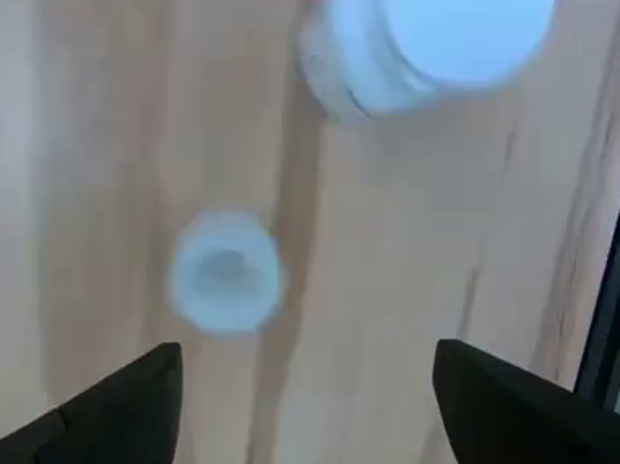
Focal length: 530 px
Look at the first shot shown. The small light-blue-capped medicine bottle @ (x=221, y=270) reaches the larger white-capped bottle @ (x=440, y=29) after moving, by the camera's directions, 4.9cm to the right, 5.1cm up and 3.6cm back.
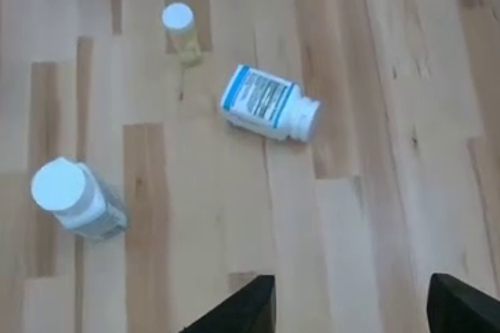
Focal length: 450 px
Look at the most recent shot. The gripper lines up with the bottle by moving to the left.
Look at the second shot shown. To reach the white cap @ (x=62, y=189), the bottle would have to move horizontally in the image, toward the left.
